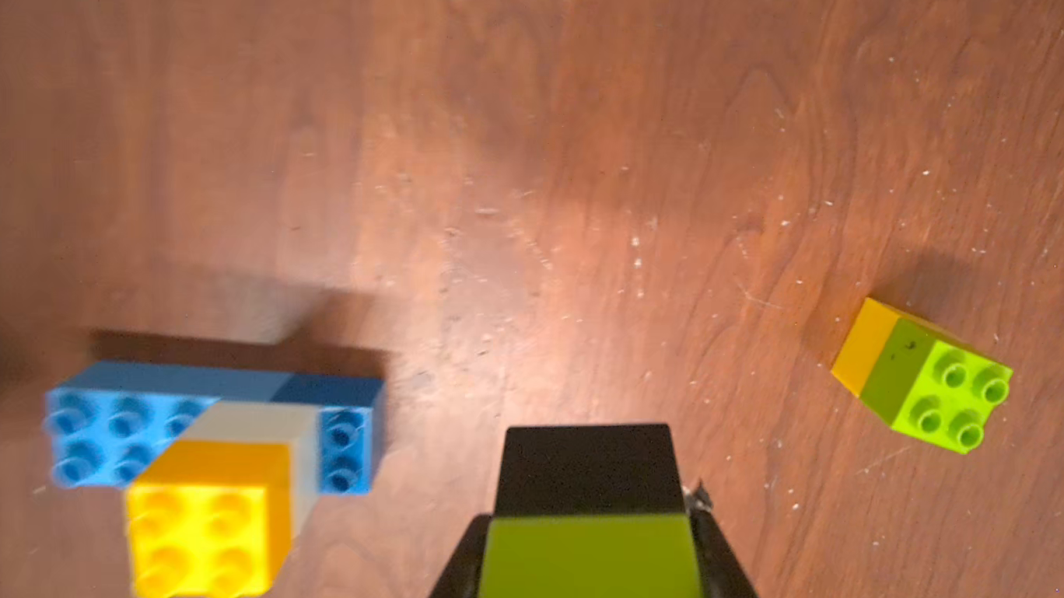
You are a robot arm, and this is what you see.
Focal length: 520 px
(1) How much distance separates the camera from the white brick located at (x=257, y=427)? A rough figure will do.
Solution: 15 centimeters
(2) How much distance separates the camera from the lime green brick located at (x=588, y=589)? A rough figure will do.
Solution: 7 centimeters
(3) How much distance separates the camera from the black brick located at (x=588, y=464)? A rough figure will do.
Solution: 9 centimeters
(4) How long is the black brick located at (x=588, y=464) from one end to the other? A rough figure will do.
Solution: 3 centimeters
(5) What's the 3D distance the black brick located at (x=588, y=464) to the lime green brick located at (x=588, y=589)? A rough figure will do.
Solution: 2 centimeters
